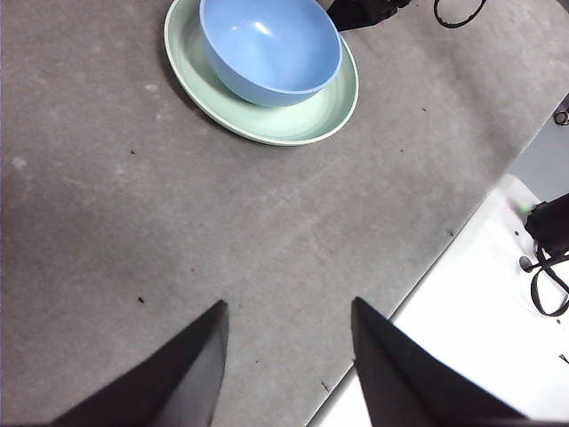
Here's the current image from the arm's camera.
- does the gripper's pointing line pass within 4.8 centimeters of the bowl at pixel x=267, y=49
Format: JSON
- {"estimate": false}
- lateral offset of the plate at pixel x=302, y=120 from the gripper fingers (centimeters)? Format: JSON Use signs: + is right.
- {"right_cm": 1}
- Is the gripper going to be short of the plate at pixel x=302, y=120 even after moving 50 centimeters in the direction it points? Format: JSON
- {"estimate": false}
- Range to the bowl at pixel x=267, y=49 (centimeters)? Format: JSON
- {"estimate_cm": 43}
